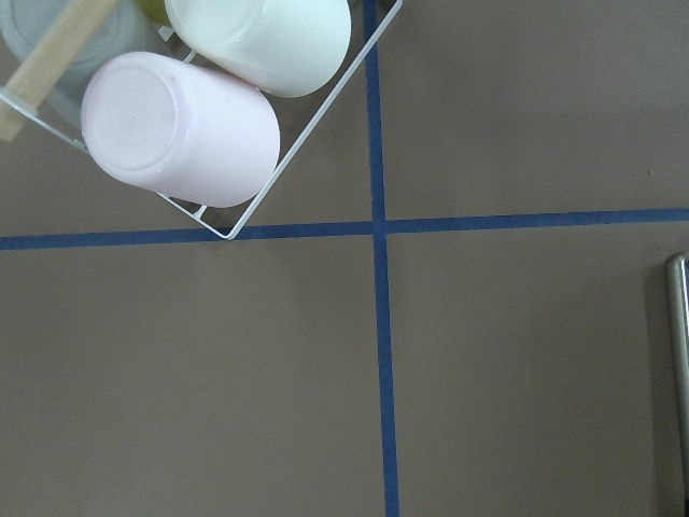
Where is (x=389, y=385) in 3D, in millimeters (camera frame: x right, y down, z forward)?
(32, 91, 369)

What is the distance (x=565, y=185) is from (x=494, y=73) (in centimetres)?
10.1

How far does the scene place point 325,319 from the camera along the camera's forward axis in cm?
37.2

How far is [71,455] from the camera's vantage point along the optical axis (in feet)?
1.203

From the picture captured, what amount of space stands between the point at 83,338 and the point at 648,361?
41.9 centimetres

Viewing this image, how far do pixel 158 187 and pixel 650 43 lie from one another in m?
0.379

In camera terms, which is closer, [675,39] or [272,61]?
[272,61]

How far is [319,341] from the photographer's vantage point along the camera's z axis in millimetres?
371

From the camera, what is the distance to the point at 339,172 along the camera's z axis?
37.8 cm

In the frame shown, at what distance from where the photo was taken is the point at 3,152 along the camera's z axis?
380 millimetres

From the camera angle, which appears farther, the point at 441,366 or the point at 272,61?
the point at 441,366

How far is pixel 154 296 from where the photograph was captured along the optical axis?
37.3cm

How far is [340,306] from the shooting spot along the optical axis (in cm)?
37.2

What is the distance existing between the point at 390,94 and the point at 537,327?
207 millimetres

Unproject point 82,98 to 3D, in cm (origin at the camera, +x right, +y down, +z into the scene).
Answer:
(-12.4, -7.7, 23.6)

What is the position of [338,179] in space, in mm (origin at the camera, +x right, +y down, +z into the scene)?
(-5, -62, 378)

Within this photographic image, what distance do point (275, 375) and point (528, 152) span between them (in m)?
0.252

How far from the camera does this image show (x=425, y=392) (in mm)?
368

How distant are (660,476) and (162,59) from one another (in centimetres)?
42.0

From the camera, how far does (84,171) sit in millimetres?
378
